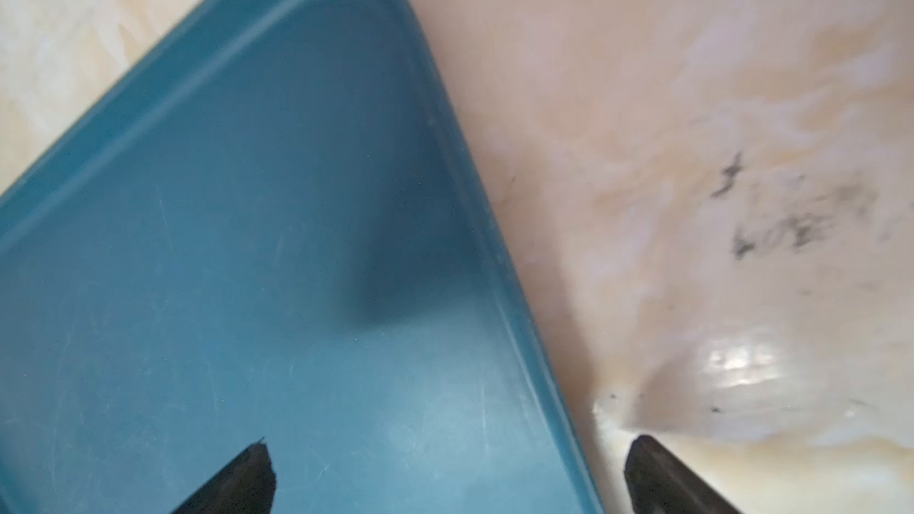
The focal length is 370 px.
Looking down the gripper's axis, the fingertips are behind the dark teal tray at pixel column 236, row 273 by 5.5 cm.
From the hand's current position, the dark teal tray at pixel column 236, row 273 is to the left.
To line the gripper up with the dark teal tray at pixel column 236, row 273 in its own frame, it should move 8.0 cm to the left and 2.2 cm up.
